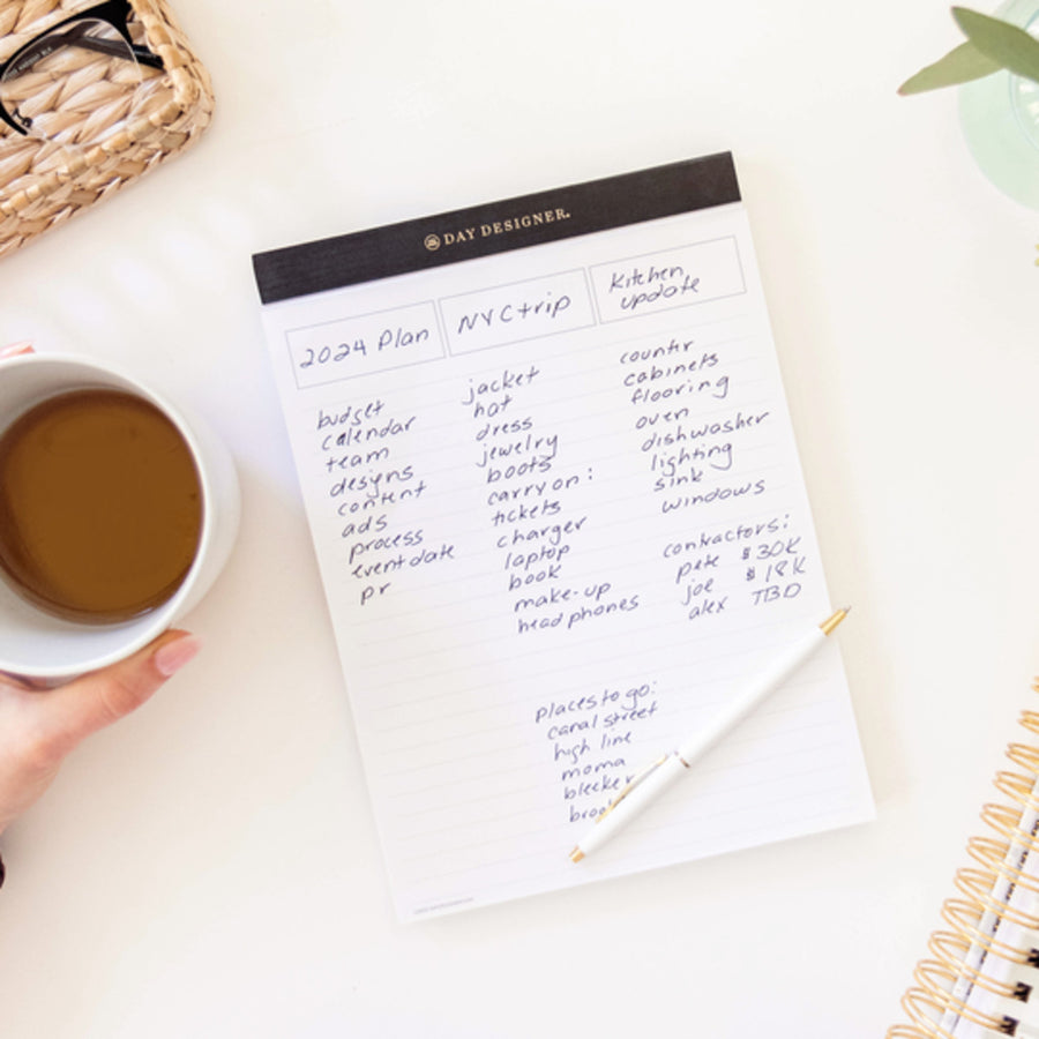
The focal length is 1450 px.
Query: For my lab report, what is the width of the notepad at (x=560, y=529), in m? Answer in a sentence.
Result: Side to side, the width of the notepad at (x=560, y=529) is about 0.183 metres.
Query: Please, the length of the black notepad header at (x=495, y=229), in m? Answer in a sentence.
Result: The object referred to as the black notepad header at (x=495, y=229) is roughly 0.180 metres long.
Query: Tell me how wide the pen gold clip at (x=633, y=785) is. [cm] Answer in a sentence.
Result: The real-world width of the pen gold clip at (x=633, y=785) is close to 0.4 centimetres.
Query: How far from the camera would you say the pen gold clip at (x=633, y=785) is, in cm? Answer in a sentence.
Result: Along the camera's viewing axis, the pen gold clip at (x=633, y=785) is 54.7 centimetres out.
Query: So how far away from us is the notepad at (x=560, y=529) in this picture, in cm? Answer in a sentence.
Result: The notepad at (x=560, y=529) appears at a camera distance of 54.6 centimetres.
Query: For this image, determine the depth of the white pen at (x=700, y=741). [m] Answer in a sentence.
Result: The distance between the lens and the white pen at (x=700, y=741) is 0.542 metres.
